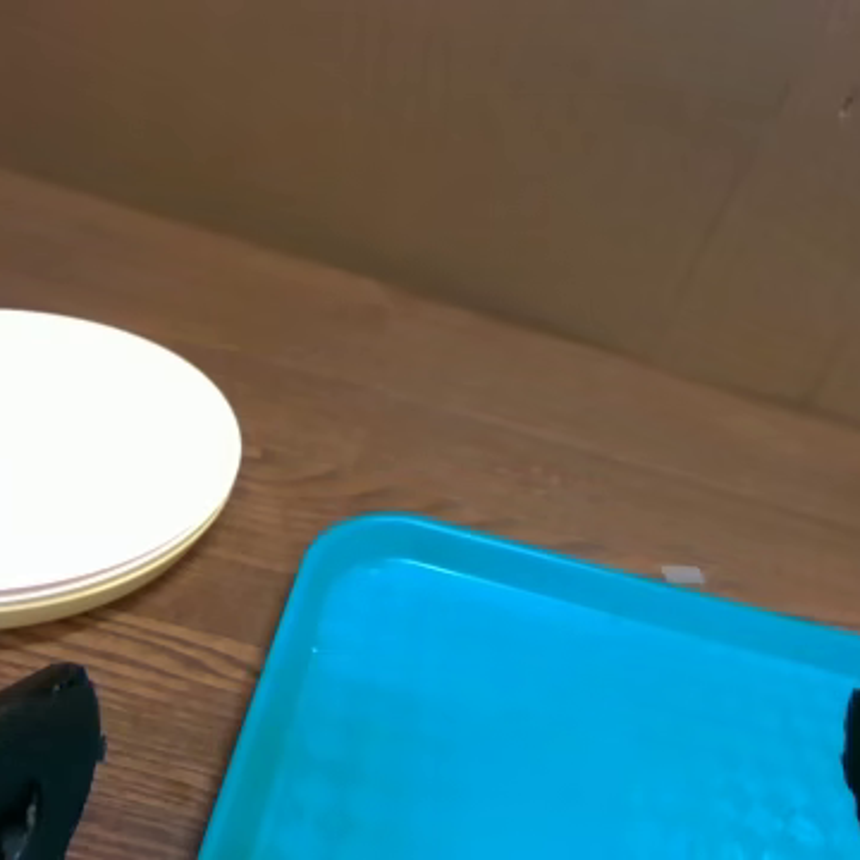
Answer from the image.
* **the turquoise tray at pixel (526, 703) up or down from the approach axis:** down
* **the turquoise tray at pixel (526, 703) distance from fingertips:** 23 centimetres
